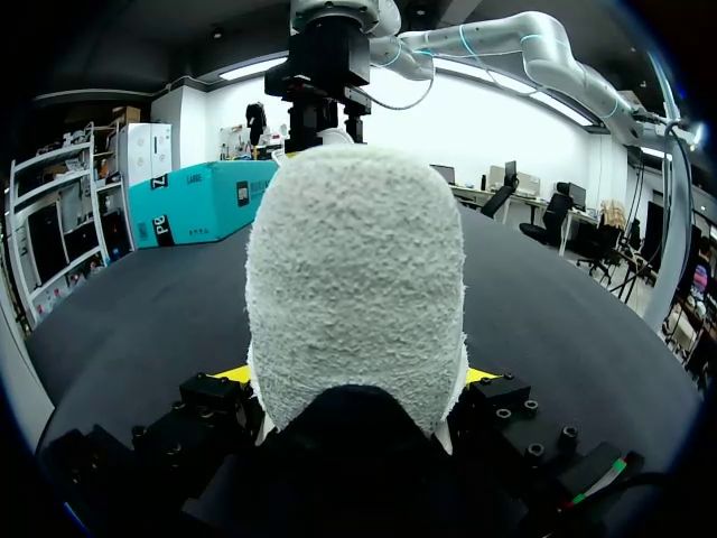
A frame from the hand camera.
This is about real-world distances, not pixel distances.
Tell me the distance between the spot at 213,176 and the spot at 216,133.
My estimate is 12.0 ft.

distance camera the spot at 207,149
9.2 ft from the camera.

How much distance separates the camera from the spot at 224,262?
Approximately 1.0 ft.

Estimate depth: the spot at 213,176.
Looks like 1.1 ft.

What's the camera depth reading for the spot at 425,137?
Approximately 9.0 ft.

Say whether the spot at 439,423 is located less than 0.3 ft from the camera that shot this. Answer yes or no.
yes

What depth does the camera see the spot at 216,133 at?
Looks like 9.0 ft.

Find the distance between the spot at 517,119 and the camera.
That's 8.2 ft.

